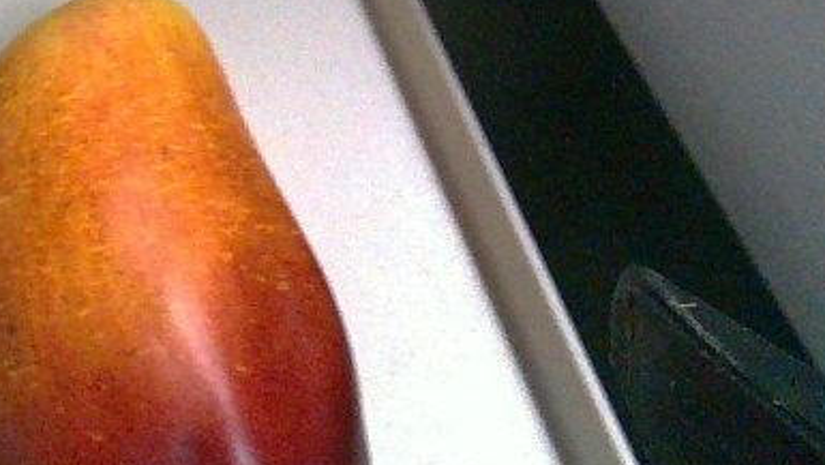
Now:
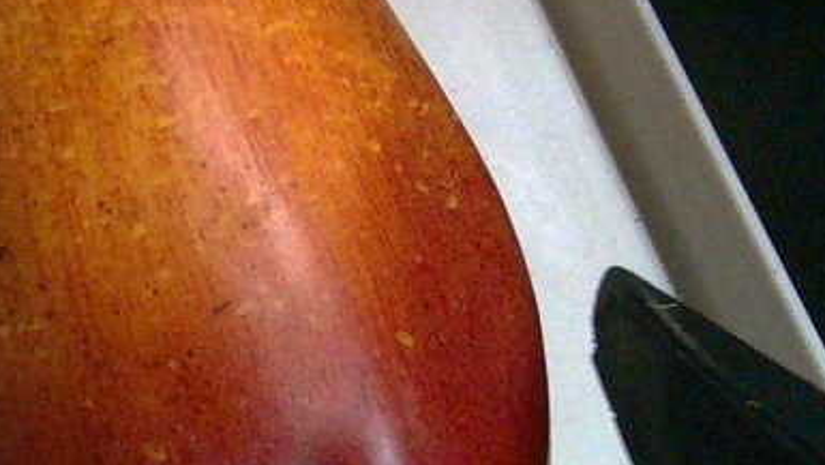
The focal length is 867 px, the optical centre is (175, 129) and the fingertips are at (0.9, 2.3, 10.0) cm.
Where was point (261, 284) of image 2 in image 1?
[152, 338]
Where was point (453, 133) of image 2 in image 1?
[291, 243]
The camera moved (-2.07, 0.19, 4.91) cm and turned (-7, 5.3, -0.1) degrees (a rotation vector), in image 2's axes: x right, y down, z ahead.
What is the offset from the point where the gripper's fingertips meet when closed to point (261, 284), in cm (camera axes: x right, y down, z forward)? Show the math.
Same point in image 1: (152, 338)
Lens distortion: small
With the camera's turn undone = (152, 338) rotated by (7, -5.3, 0.1) degrees = (72, 229)
Disparity in x = 72 - 261 = -189 px
Pixels from centre = 72 - 175 = -103 px
Depth = (focal length * move right - pixels from centre * move ahead) / disparity = (867 * (-2.07) - (-103) * 4.91) / (-189) = (-1794.69 - (-505.73)) / (-189) = -1288.96 / (-189) = 6.8 cm
Right of the camera = (x - centre x) * depth / focal length = (261 - 175) * 6.8 / 867 = 0.7 cm
Down from the camera = (y - centre y) * depth / focal length = (284 - 129) * 6.8 / 867 = 1.2 cm
Offset = (right, down, depth) - fingertips = (0.7, 1.2, 6.8) - (0.9, 2.3, 10.0) = (-0.2, -1.1, -3.2) cm
Would closing now pinch that exact spot? no
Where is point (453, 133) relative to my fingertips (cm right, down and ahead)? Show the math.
Same point in image 1: (291, 243)
Lens distortion: small
With the camera's turn undone = (291, 243) rotated by (7, -5.3, 0.1) degrees = (209, 136)
Disparity in x = 209 - 453 = -244 px
Pixels from centre = 209 - 175 = 34 px
Depth = (focal length * move right - pixels from centre * move ahead) / disparity = (867 * (-2.07) - 34 * 4.91) / (-244) = (-1794.69 - 166.94) / (-244) = -1961.63 / (-244) = 8.0 cm
Right of the camera = (x - centre x) * depth / focal length = (453 - 175) * 8.0 / 867 = 2.6 cm
Down from the camera = (y - centre y) * depth / focal length = (133 - 129) * 8.0 / 867 = 0.0 cm
Offset = (right, down, depth) - fingertips = (2.6, 0.0, 8.0) - (0.9, 2.3, 10.0) = (1.7, -2.3, -2.0) cm
Would closing now pinch that exact spot? no
